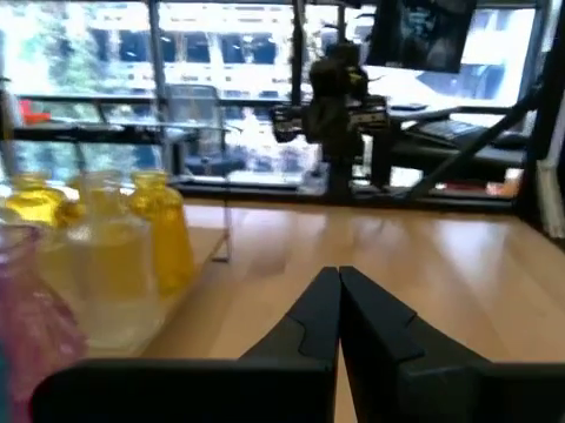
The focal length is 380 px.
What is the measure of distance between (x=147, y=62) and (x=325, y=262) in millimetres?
2663

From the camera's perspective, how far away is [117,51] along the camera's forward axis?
2.682 m

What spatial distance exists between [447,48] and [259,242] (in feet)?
3.302

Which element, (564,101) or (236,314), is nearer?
(236,314)

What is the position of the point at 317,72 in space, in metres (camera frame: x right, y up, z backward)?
(0.051, 0.202, -0.554)

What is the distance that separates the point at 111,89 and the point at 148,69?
30.0 cm

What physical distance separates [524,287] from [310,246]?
28.1 cm

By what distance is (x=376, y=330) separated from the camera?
6.8cm

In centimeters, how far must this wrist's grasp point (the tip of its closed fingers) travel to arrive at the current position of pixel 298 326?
4.2

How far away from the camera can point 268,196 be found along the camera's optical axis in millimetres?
743

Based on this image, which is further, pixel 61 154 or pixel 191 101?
pixel 191 101

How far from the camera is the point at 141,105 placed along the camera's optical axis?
108.14 inches

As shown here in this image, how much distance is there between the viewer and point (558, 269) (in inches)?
19.51

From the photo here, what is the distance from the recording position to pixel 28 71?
271.9cm

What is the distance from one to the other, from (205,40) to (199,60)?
139 mm

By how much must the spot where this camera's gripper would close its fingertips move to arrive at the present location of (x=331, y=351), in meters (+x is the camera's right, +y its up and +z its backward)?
(-0.007, -0.002, 0.049)

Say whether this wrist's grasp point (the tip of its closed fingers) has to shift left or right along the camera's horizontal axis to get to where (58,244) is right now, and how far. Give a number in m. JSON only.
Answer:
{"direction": "left", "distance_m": 0.183}

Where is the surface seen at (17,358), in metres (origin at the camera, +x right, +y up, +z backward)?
(-0.140, -0.078, -0.204)

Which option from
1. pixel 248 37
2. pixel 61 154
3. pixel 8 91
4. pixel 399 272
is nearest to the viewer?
pixel 399 272

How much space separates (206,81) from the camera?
8.974 feet

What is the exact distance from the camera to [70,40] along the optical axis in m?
2.660

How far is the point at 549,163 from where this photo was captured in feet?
2.126

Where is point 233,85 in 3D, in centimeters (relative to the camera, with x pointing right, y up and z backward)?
(-34.3, 89.5, -273.0)

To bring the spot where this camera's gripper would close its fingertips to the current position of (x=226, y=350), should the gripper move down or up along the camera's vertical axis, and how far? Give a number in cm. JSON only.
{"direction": "down", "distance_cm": 10.6}

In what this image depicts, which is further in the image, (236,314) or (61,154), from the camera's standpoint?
(61,154)

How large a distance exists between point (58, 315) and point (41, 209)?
0.549ft

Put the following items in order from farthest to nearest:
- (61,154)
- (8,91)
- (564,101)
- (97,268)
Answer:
1. (61,154)
2. (8,91)
3. (564,101)
4. (97,268)
